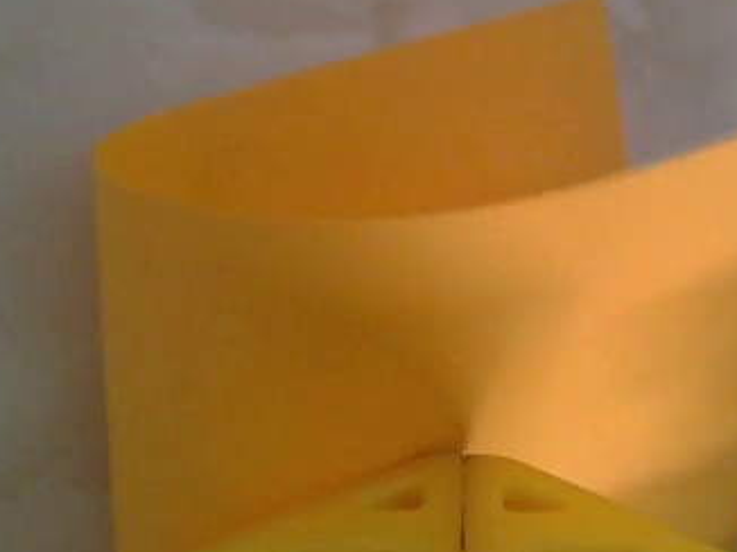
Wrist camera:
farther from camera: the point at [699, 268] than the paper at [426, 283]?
yes
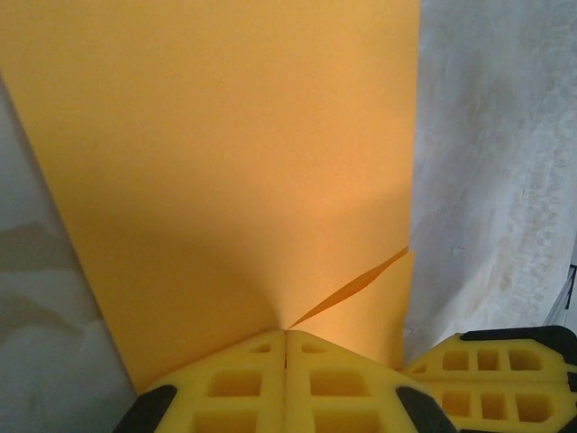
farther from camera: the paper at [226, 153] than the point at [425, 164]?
no
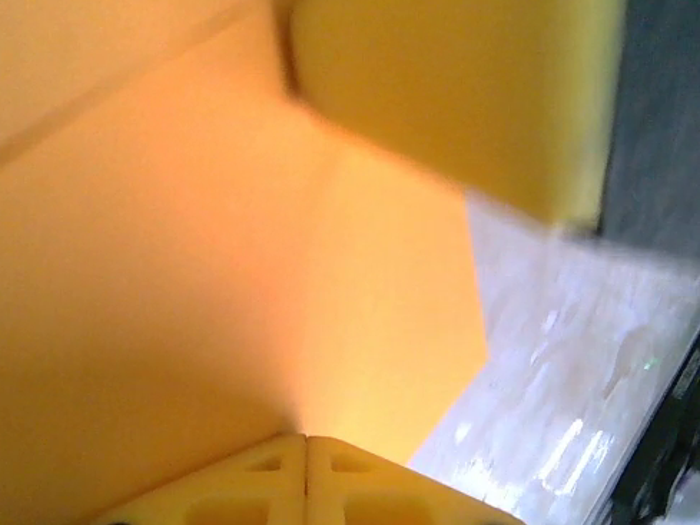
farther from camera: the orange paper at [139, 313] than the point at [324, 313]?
no
